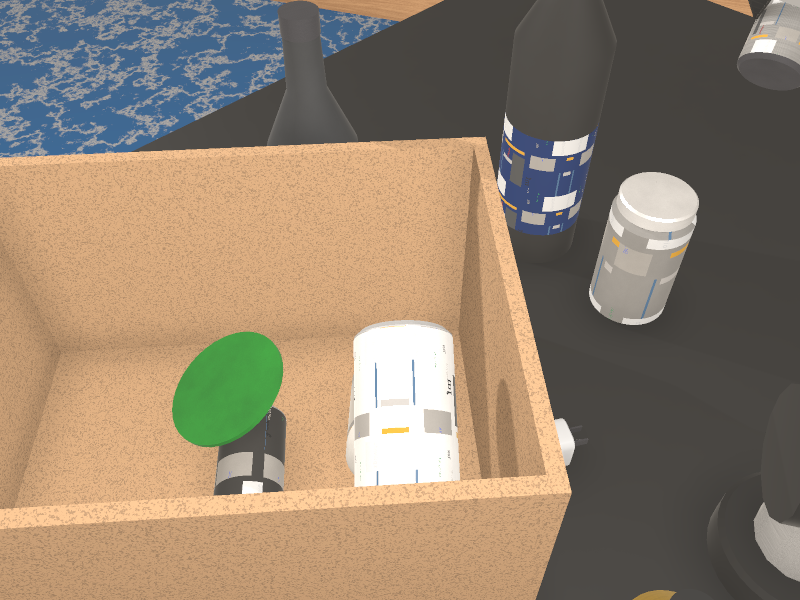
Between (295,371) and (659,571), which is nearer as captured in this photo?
(659,571)

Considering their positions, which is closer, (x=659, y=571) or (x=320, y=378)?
(x=659, y=571)

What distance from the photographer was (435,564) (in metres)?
0.426

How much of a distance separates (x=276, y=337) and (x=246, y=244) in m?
0.123

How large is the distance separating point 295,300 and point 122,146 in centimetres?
195.6

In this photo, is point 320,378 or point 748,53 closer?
point 320,378

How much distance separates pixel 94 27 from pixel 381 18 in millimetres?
1119

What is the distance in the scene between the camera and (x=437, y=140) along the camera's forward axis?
0.572 meters

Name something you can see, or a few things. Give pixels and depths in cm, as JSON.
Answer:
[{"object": "coaster", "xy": [227, 389], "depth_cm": 61.5}]

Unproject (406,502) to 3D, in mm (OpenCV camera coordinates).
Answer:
(3, 100, 370)

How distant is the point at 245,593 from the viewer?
439 millimetres

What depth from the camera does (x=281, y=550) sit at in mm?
400

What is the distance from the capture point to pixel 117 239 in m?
0.613

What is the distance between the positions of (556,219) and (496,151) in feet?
0.677

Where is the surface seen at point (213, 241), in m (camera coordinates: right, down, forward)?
(-0.154, -0.048, 0.622)

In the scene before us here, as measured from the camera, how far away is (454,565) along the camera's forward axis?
16.89 inches

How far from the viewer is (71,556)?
38.8cm

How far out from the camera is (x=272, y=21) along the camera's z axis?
2.949 metres
